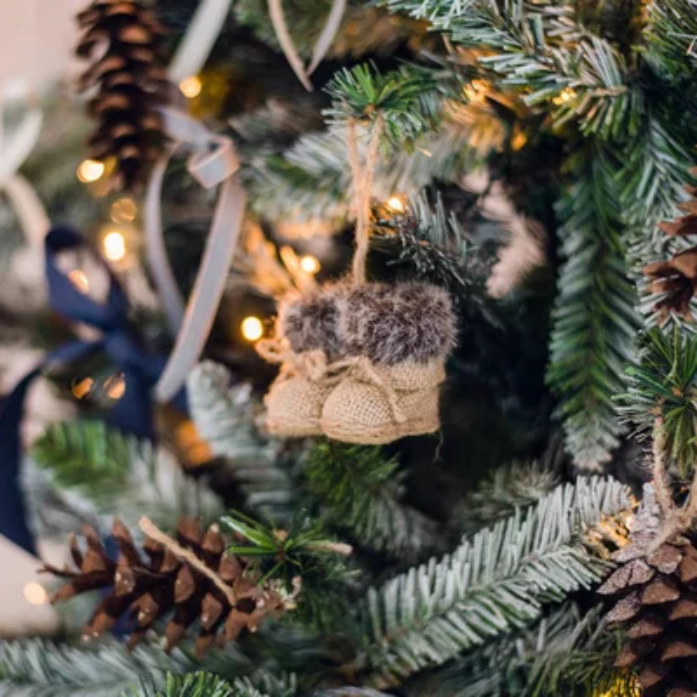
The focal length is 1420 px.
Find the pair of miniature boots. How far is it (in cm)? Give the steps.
Location: (359, 363)
Edge pixels: (265, 399), (453, 324)
Apparent size = √((453 − 265)² + (399 − 324)²) = 202 px
True size ≈ 7.8 cm
Distance from the camera = focal length × true size / apparent size = 1420 × 7.8 / 202 = 54.8 cm
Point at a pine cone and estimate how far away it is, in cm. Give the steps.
Location: (169, 586)
Edge pixels: (46, 565), (283, 605)
Apparent size = √((283 − 46)² + (605 − 565)²) = 240 px
True size ≈ 9.5 cm
Distance from the camera = focal length × true size / apparent size = 1420 × 9.5 / 240 = 56.2 cm
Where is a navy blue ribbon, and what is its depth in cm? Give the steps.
Location: (108, 345)
Edge pixels: (4, 534), (115, 279)
Apparent size = √((115 − 4)² + (534 − 279)²) = 278 px
True size ≈ 13.6 cm
Distance from the camera = focal length × true size / apparent size = 1420 × 13.6 / 278 = 69.5 cm
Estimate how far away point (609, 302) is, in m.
0.573
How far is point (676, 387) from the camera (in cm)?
51.3
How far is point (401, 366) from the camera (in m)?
0.543
